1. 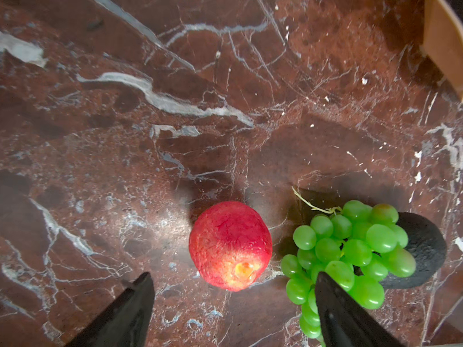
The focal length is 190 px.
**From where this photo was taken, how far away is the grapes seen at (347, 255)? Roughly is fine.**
around 15cm

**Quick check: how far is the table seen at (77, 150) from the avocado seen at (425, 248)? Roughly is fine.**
around 28cm

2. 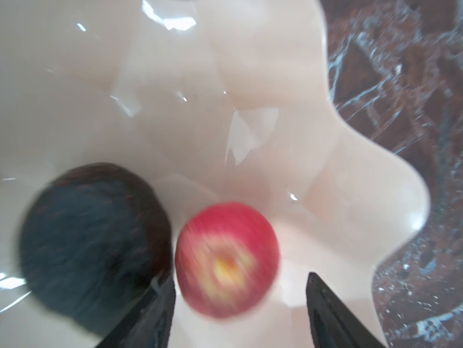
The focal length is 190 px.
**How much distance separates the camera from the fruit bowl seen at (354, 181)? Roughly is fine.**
around 10cm

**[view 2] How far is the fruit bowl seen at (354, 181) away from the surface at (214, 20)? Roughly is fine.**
around 10cm

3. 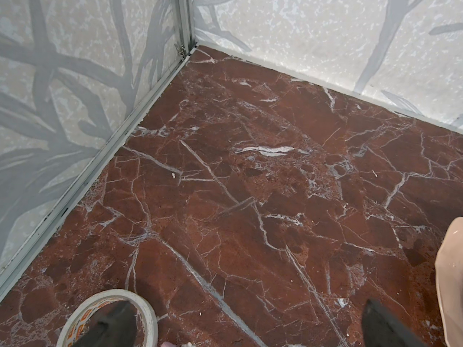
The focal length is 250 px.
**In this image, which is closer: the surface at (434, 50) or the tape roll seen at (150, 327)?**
the tape roll seen at (150, 327)

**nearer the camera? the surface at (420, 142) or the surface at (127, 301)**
the surface at (127, 301)

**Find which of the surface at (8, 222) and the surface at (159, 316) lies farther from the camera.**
the surface at (8, 222)

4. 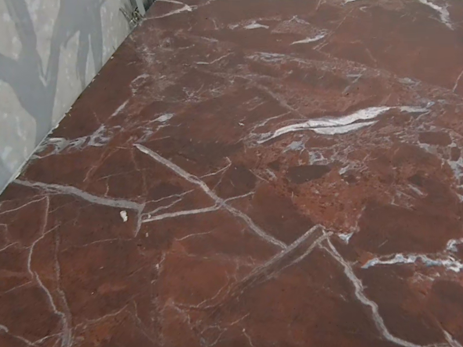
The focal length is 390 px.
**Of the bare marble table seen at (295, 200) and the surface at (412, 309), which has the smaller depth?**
the surface at (412, 309)

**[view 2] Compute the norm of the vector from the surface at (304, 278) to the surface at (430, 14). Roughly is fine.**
around 22cm

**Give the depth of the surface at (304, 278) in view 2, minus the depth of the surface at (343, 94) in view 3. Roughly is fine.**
-36cm

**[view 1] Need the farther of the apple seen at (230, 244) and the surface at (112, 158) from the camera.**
the surface at (112, 158)

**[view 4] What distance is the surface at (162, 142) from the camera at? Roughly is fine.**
around 29cm

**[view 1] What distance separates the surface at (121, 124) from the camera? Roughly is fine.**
around 14cm

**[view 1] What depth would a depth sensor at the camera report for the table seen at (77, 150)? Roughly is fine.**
around 14cm

